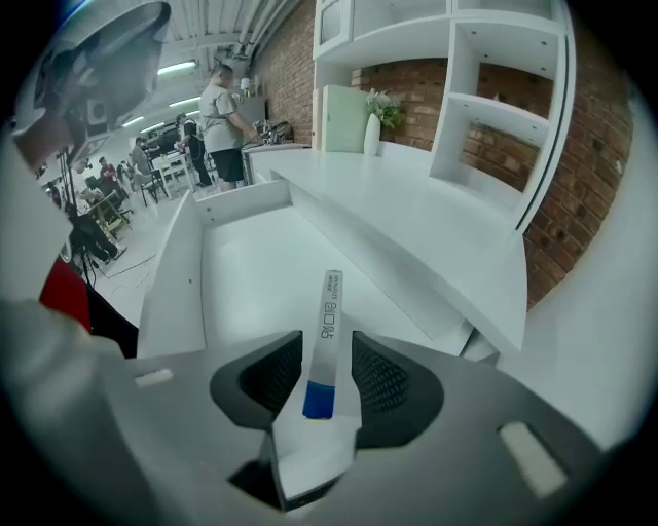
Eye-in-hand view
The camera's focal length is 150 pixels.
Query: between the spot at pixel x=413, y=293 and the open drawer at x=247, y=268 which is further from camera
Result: open drawer at x=247, y=268
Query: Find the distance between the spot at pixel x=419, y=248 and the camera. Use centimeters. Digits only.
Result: 14.9
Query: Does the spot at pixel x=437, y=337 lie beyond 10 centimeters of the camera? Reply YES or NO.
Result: YES
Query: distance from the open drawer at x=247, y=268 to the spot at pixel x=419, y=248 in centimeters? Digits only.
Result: 26.4
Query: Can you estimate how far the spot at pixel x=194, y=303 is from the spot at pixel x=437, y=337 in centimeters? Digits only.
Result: 33.4
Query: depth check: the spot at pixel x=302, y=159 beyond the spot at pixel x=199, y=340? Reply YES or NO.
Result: YES
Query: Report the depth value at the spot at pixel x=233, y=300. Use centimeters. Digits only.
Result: 20.9
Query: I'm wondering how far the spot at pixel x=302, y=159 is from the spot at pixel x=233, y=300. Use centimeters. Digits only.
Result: 50.1
